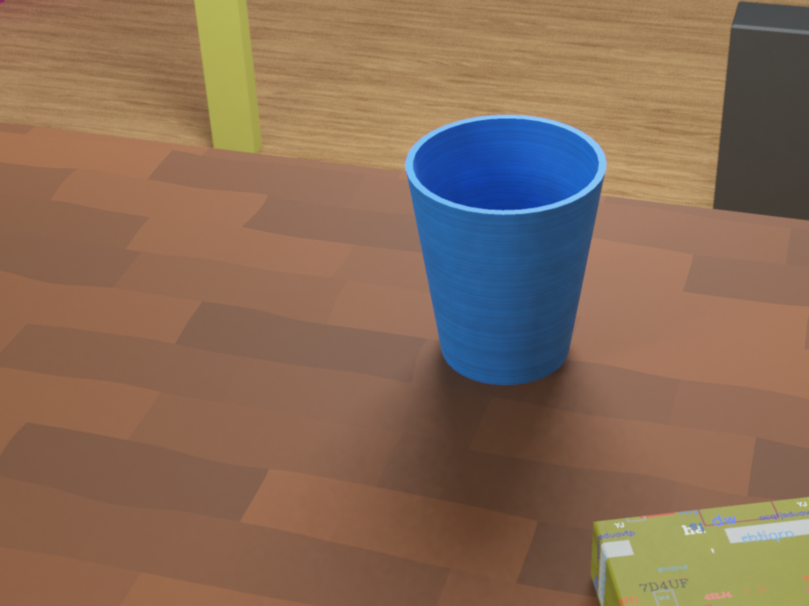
the spot at (696, 552) distance from viewpoint (inches):
19.8
the cup seen at (506, 256) distance from viewpoint (inches):
22.8
the spot at (317, 424)-the spot at (197, 215) closer to camera:
spot at (317, 424)
estimated depth of the spot at (457, 477) (inches):
22.9
the spot at (522, 108) distance to camera (inches):
111.8
the spot at (636, 488) z distance from camera (inches):
22.5
depth reading for the spot at (340, 215) (inches):
29.7
